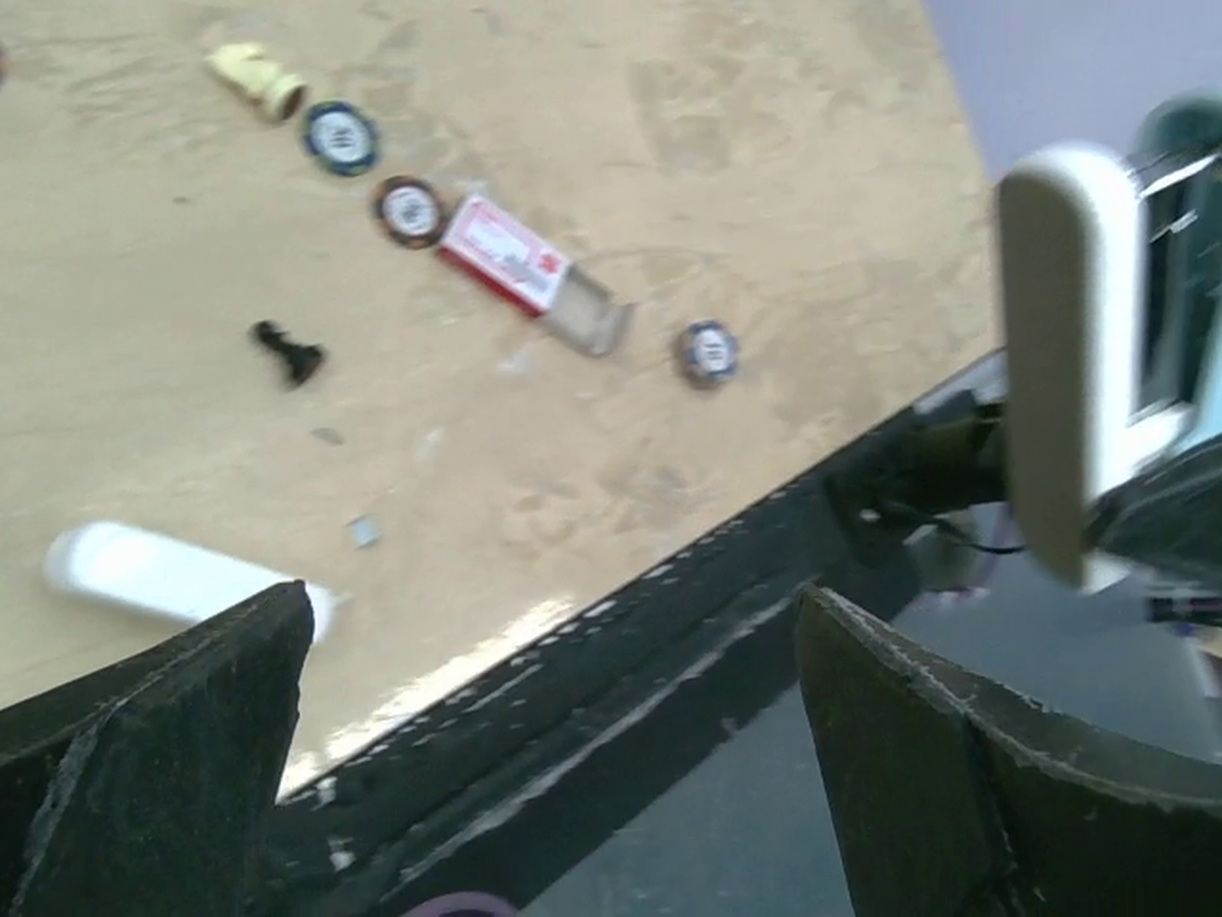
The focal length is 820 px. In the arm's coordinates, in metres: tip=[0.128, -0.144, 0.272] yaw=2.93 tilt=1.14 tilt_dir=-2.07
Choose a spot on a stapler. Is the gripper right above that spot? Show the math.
Stapler: at (1140, 308)
Going straight down, the gripper lands at: (264, 624)
Error right in the picture ≈ 0.089 m
Error up in the picture ≈ 0.054 m
Picture right, in the arm's axes = (cos(yaw), sin(yaw)) = (cos(2.93), sin(2.93)) = (-0.978, 0.210)
Picture up, in the arm's axes = (-sin(yaw), cos(yaw)) = (-0.210, -0.978)
Move = error right × picture right + error up × picture up = 0.089 × (-0.978, 0.210) + 0.054 × (-0.210, -0.978) = (-0.098, -0.034) m
Goal = tip + move = (0.128, -0.144) + (-0.098, -0.034) = (0.030, -0.178) m
Distance to move = √((-0.098)² + (-0.034)²) = 0.104 m
Lined up (within 0.02 m)? 0.104 ≥ 0.02, so no
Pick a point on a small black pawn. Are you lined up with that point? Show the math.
Small black pawn: at (289, 352)
Going straight down, the gripper lands at: (264, 624)
Error right in the picture ≈ -0.003 m
Error up in the picture ≈ 0.123 m
Picture right, in the arm's axes = (cos(yaw), sin(yaw)) = (cos(2.93), sin(2.93)) = (-0.978, 0.210)
Picture up, in the arm's axes = (-sin(yaw), cos(yaw)) = (-0.210, -0.978)
Move = error right × picture right + error up × picture up = -0.003 × (-0.978, 0.210) + 0.123 × (-0.210, -0.978) = (-0.023, -0.121) m
Goal = tip + move = (0.128, -0.144) + (-0.023, -0.121) = (0.105, -0.265) m
Distance to move = √((-0.023)² + (-0.121)²) = 0.123 m
Lined up (within 0.02 m)? 0.123 ≥ 0.02, so no
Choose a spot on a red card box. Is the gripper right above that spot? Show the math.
Red card box: at (506, 255)
Going straight down, the gripper lands at: (264, 624)
Error right in the picture ≈ 0.104 m
Error up in the picture ≈ 0.199 m
Picture right, in the arm's axes = (cos(yaw), sin(yaw)) = (cos(2.93), sin(2.93)) = (-0.978, 0.210)
Picture up, in the arm's axes = (-sin(yaw), cos(yaw)) = (-0.210, -0.978)
Move = error right × picture right + error up × picture up = 0.104 × (-0.978, 0.210) + 0.199 × (-0.210, -0.978) = (-0.144, -0.173) m
Goal = tip + move = (0.128, -0.144) + (-0.144, -0.173) = (-0.016, -0.317) m
Distance to move = √((-0.144)² + (-0.173)²) = 0.225 m
Lined up (within 0.02 m)? 0.225 ≥ 0.02, so no
